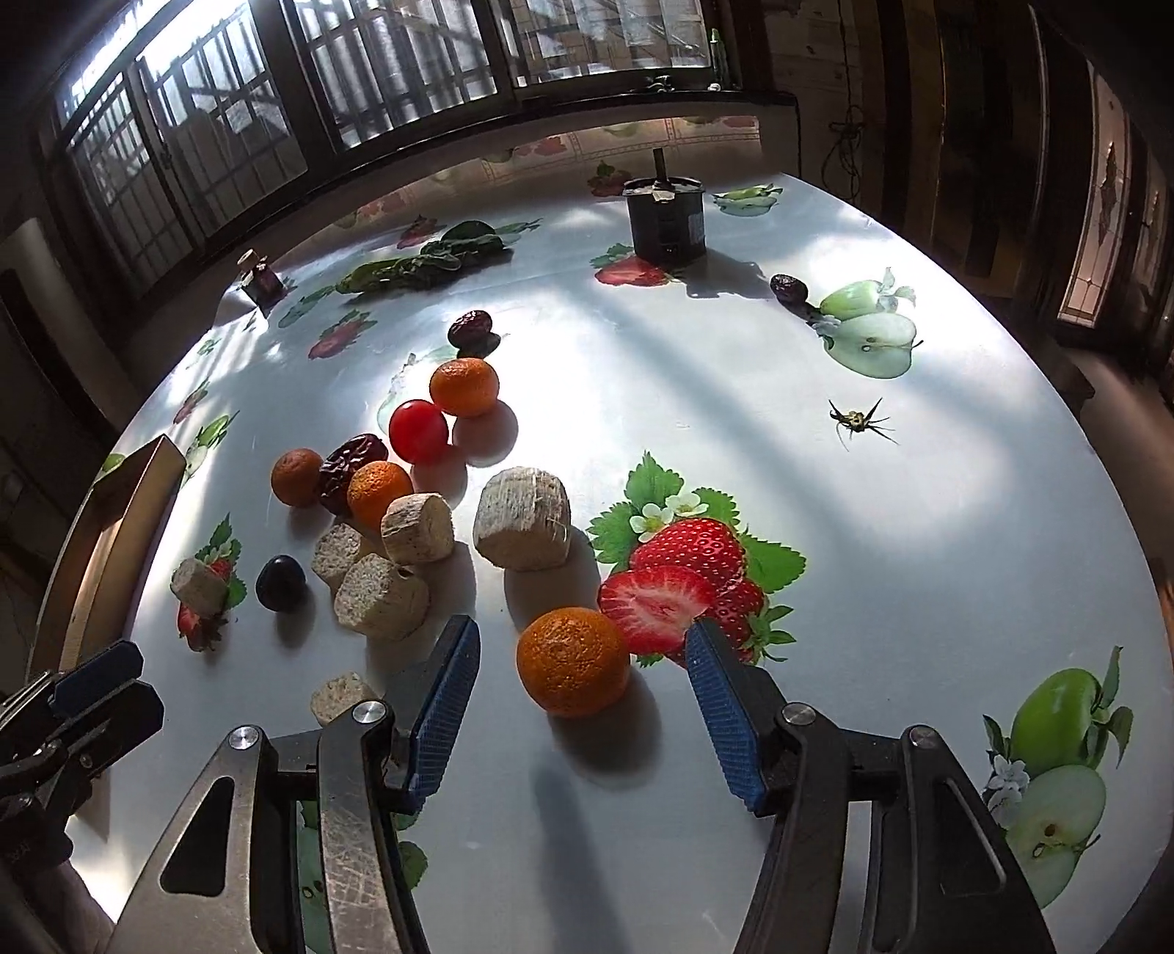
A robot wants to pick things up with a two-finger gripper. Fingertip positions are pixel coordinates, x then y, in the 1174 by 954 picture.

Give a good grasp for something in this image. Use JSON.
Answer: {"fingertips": [[466, 537], [603, 522]]}

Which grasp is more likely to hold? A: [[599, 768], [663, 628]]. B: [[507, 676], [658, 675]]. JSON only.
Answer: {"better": "B", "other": "slips"}

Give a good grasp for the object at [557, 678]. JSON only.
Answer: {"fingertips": [[508, 721], [652, 619]]}

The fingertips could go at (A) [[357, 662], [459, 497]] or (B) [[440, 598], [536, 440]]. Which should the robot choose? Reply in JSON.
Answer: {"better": "A", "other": "slips"}

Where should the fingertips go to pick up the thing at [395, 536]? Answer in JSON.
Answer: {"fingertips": [[340, 657], [472, 495]]}

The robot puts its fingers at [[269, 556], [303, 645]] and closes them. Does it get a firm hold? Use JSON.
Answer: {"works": true}

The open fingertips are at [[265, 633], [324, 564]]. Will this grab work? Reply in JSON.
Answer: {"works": false, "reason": "blocked"}

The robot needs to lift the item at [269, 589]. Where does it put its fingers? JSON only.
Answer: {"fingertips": [[288, 626], [296, 555]]}

